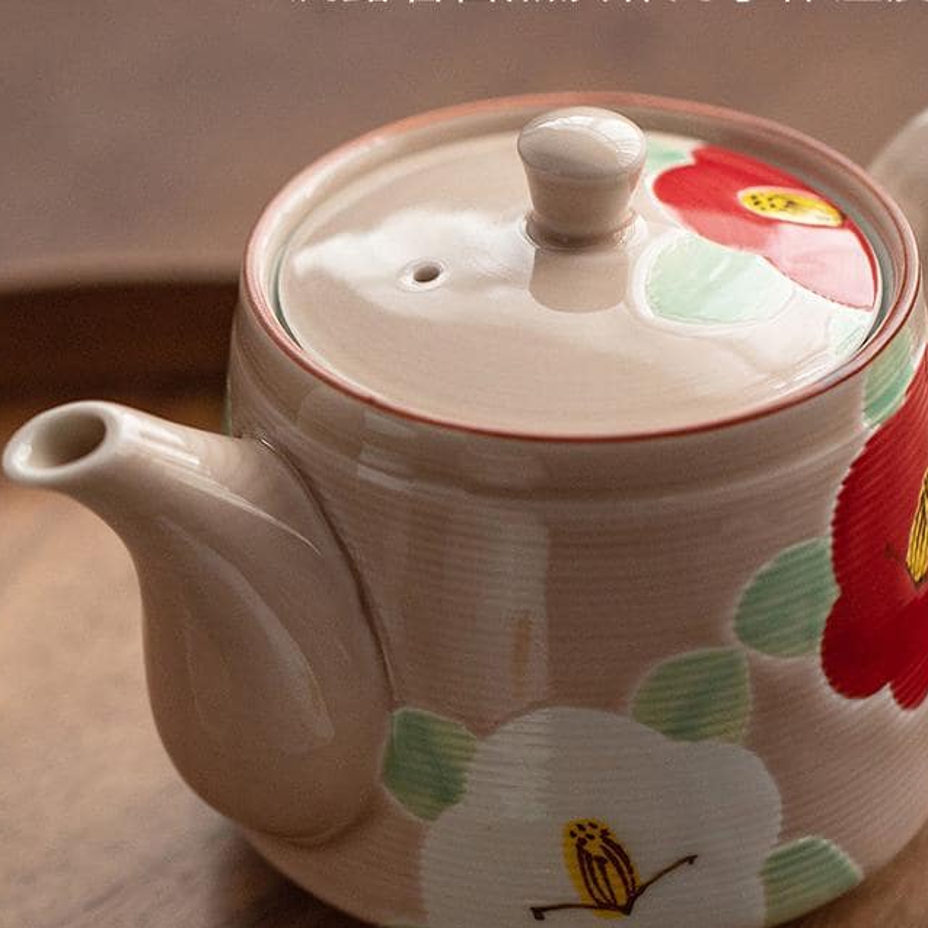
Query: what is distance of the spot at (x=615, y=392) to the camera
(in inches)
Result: About 18.4 in
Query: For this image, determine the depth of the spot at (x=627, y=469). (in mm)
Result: About 461 mm
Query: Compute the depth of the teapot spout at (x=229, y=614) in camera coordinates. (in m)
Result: About 0.482 m
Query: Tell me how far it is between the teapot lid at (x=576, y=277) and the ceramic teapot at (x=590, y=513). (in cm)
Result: About 3.9 cm
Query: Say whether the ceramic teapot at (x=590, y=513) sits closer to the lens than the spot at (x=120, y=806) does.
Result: Yes
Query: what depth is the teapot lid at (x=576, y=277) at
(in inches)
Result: About 19.0 in
